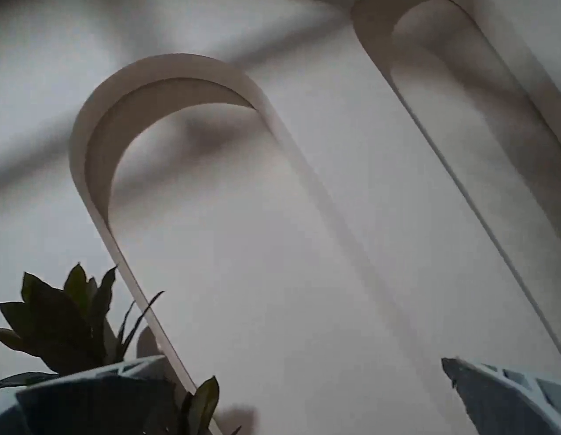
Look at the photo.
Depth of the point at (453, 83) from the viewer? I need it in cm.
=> Somewhere near 204.7 cm.
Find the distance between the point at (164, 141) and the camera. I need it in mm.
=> Roughly 1836 mm.
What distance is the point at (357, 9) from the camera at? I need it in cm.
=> About 210.4 cm.
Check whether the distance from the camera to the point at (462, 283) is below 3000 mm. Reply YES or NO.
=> YES
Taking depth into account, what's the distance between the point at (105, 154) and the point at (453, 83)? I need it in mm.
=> I'd say 1644 mm.
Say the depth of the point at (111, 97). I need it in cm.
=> 177.9 cm.
